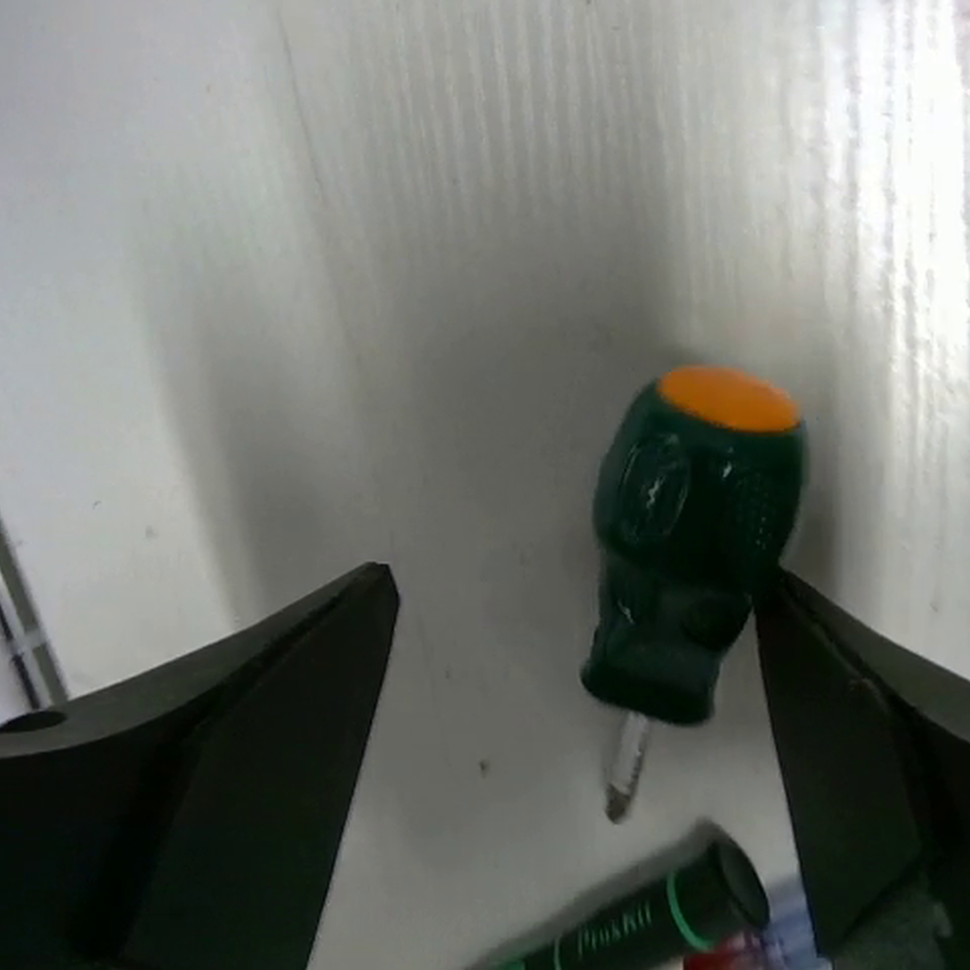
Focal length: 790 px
Q: Should the TCP slide left or right to align with the green screwdriver at pixel column 688, row 536?
A: right
